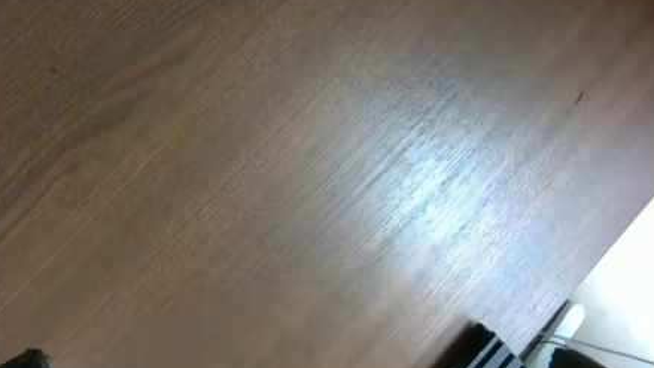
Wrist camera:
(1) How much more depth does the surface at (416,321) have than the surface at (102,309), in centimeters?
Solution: 10.4 centimeters
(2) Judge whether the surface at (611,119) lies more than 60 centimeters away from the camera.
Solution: No
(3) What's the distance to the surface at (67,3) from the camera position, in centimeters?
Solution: 26.7 centimeters
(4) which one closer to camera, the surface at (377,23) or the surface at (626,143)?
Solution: The surface at (377,23)
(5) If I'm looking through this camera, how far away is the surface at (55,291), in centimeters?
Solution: 28.9 centimeters
